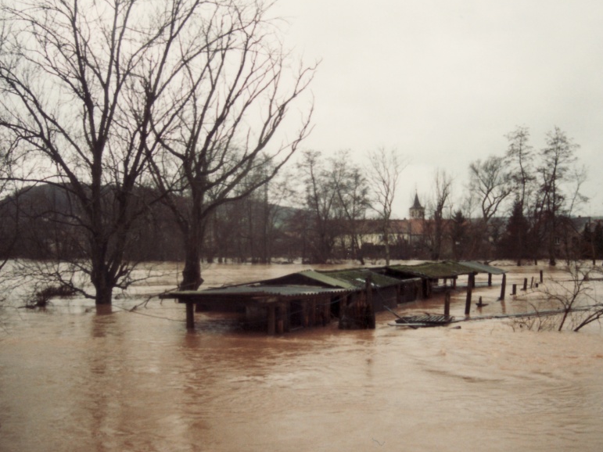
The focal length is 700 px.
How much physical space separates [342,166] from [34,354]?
6245cm

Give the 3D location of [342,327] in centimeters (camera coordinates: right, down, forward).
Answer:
(133, 330, 2274)

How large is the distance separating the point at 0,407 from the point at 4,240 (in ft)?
68.0

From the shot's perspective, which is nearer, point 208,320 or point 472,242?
point 208,320

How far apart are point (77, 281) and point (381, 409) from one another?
103 feet

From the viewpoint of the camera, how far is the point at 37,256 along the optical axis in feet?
112

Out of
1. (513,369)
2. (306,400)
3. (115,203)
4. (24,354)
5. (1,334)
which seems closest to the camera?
(306,400)

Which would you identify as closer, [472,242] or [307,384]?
[307,384]

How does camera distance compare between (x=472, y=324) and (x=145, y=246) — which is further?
(x=145, y=246)

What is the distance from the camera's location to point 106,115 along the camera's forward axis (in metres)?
27.8

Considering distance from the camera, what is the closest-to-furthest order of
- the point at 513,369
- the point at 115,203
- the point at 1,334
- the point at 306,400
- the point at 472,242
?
the point at 306,400 < the point at 513,369 < the point at 1,334 < the point at 115,203 < the point at 472,242

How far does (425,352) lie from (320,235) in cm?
6034

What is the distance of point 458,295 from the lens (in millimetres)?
38714

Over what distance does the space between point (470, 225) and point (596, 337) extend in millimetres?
60263

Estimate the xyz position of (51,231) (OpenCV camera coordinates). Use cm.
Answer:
(-1321, 31, 3716)

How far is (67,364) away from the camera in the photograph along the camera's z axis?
16378mm

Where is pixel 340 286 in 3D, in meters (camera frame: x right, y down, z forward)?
(1.37, 2.13, 24.48)

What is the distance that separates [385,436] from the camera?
9.81m

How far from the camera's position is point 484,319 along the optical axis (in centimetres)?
2457

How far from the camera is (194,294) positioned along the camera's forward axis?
21.2 meters

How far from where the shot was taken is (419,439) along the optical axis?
31.7 feet

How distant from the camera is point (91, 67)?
27578mm

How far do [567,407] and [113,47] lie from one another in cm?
2236
